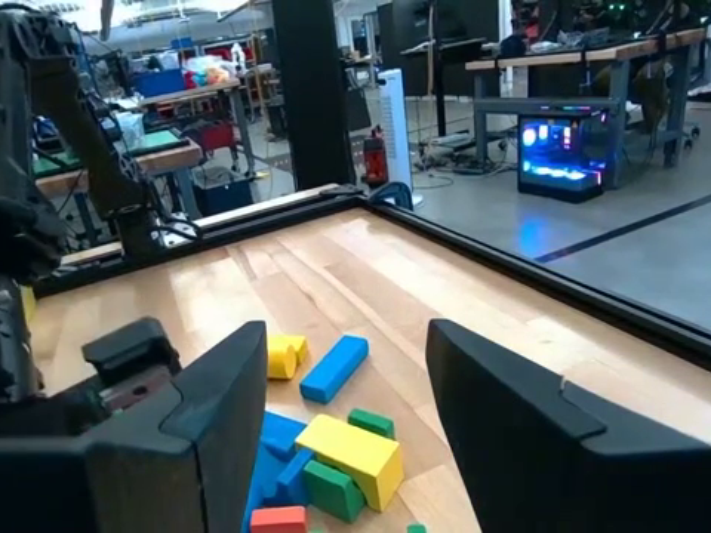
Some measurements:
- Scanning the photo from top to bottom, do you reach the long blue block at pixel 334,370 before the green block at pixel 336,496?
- Yes
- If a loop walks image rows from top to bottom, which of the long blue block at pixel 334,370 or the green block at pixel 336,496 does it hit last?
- The green block
